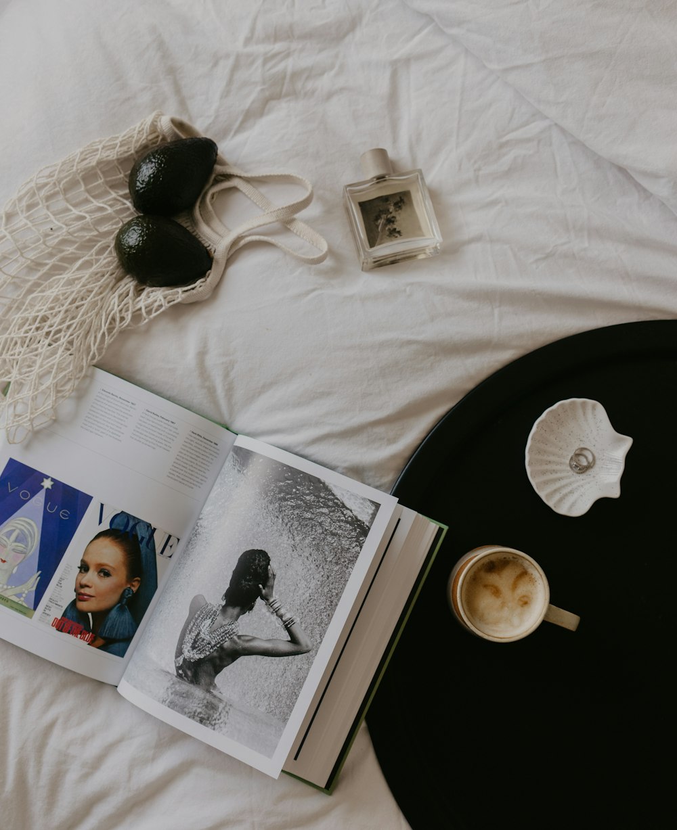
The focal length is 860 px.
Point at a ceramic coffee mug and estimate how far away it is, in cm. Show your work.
Location: (504, 595)
Edge pixels: (452, 573), (577, 626)
Apparent size = √((577 - 452)² + (626 - 573)²) = 136 px
Physical size ≈ 11.6 cm
Depth = focal length × physical size / apparent size = 860 × 11.6 / 136 = 73.4 cm
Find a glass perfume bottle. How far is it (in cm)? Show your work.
Location: (390, 213)
Edge pixels: (369, 150), (406, 259)
Apparent size = √((406 - 369)² + (259 - 150)²) = 115 px
Physical size ≈ 11.0 cm
Depth = focal length × physical size / apparent size = 860 × 11.0 / 115 = 82.3 cm
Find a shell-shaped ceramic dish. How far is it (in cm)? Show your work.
Location: (575, 456)
Edge pixels: (573, 515), (578, 398)
Apparent size = √((578 - 573)² + (515 - 398)²) = 117 px
Physical size ≈ 10.6 cm
Depth = focal length × physical size / apparent size = 860 × 10.6 / 117 = 77.9 cm
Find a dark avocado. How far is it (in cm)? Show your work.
Location: (161, 251)
Edge pixels: (116, 237), (209, 268)
Apparent size = √((209 - 116)² + (268 - 237)²) = 98 px
Physical size ≈ 9.1 cm
Depth = focal length × physical size / apparent size = 860 × 9.1 / 98 = 79.9 cm
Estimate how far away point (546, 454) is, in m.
0.77
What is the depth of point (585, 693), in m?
0.75
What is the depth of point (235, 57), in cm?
82.4
